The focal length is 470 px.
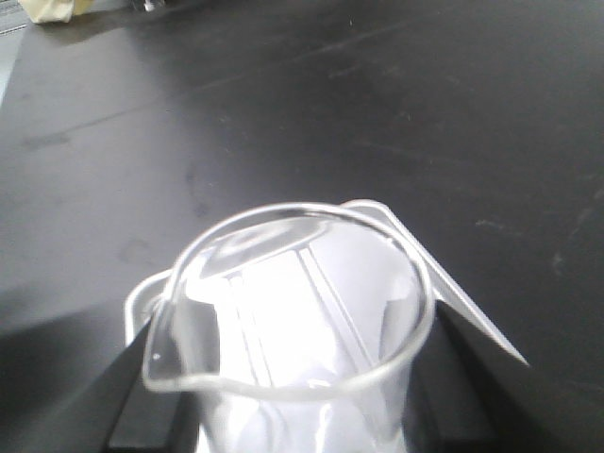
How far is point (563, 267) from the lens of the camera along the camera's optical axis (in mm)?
239

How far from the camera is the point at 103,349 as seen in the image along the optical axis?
0.235 m

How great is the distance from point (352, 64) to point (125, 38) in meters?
0.344

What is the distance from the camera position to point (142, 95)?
0.478 m

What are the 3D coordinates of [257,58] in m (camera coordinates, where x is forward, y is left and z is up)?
(0.521, 0.048, 0.170)

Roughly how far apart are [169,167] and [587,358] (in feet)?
0.963

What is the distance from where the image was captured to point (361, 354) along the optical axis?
0.193 metres

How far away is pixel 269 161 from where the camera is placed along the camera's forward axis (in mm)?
352

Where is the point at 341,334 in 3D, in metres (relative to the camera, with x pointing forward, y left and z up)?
(0.200, -0.017, -0.053)

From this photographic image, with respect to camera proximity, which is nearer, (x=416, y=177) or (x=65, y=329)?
(x=65, y=329)

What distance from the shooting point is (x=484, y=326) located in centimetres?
21.2

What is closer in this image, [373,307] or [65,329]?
[373,307]

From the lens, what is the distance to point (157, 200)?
331 mm

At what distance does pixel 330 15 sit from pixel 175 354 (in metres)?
0.594

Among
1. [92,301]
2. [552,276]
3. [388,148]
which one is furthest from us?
[388,148]

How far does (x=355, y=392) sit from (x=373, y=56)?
449 millimetres

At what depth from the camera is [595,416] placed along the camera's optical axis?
65mm

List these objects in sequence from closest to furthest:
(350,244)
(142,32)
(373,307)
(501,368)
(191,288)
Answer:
(501,368) → (191,288) → (350,244) → (373,307) → (142,32)

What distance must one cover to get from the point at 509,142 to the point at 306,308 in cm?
20.8

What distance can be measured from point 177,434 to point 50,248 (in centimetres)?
26.8

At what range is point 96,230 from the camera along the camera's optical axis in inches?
12.31

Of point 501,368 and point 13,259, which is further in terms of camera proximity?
point 13,259

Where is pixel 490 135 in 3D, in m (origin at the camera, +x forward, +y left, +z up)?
(0.342, -0.138, 0.055)
